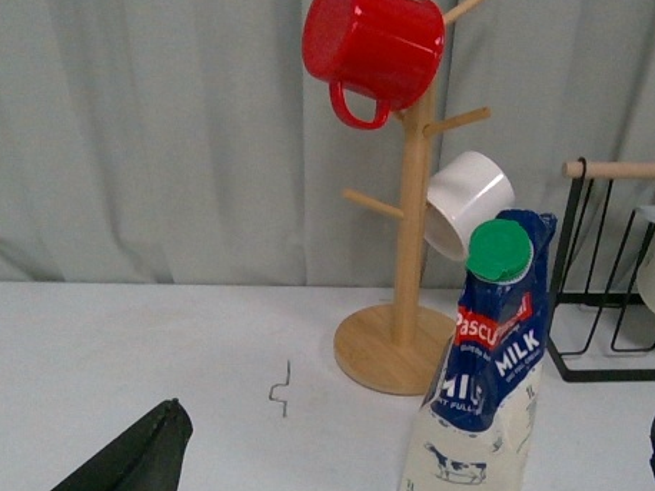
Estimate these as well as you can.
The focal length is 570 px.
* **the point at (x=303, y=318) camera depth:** 22.6 inches
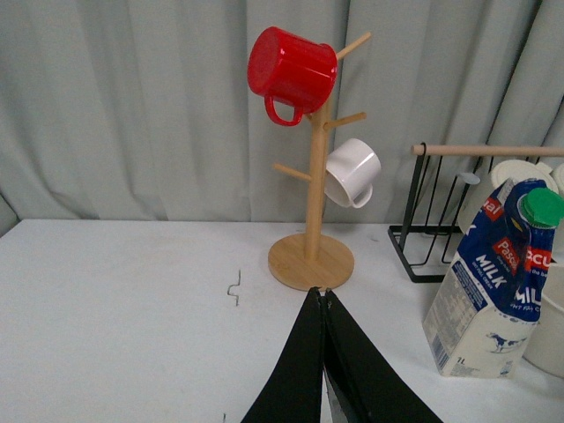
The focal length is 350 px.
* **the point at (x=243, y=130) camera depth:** 20.1 inches
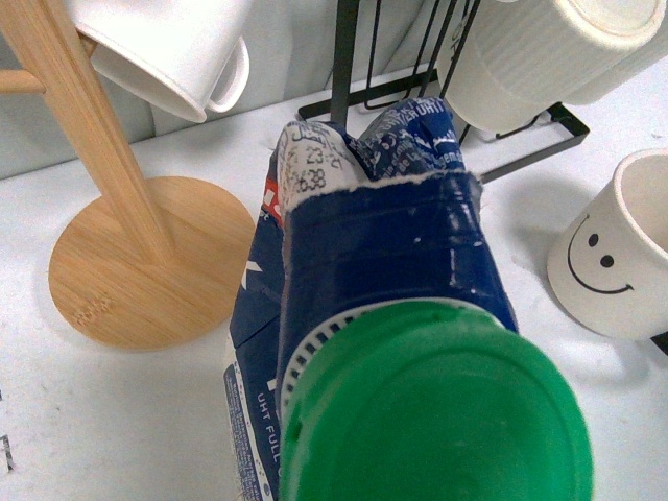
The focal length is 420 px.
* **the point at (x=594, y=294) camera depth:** 9.8 inches
